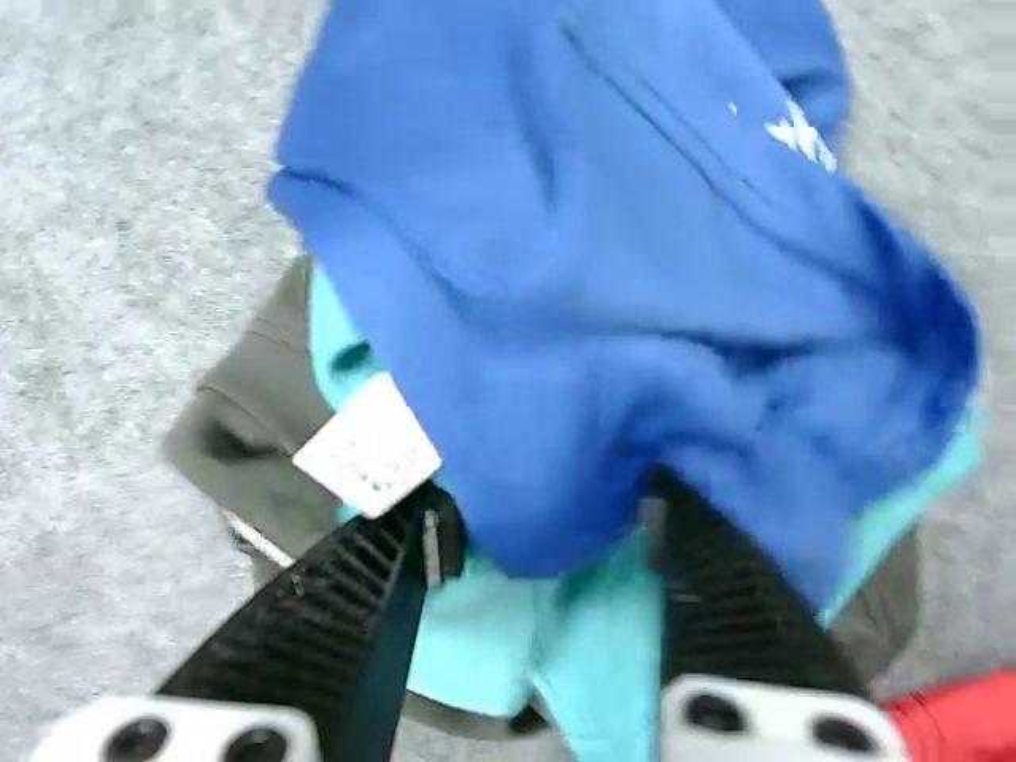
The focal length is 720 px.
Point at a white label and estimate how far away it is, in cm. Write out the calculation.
Pixel: (367, 448)
Endpoints: (334, 492), (411, 415)
Size in the image = sqrt((411 - 334)**2 + (492 - 415)**2) = 109 px
Physical size ~ 1.8 cm
Distance from the camera = focal length * physical size / size in the image = 720 * 1.8 / 109 = 11.9 cm
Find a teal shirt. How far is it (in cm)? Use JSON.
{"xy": [510, 634], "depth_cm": 15.1}
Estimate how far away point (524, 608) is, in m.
0.15
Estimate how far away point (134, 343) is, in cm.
20.8
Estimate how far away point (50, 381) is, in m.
0.21
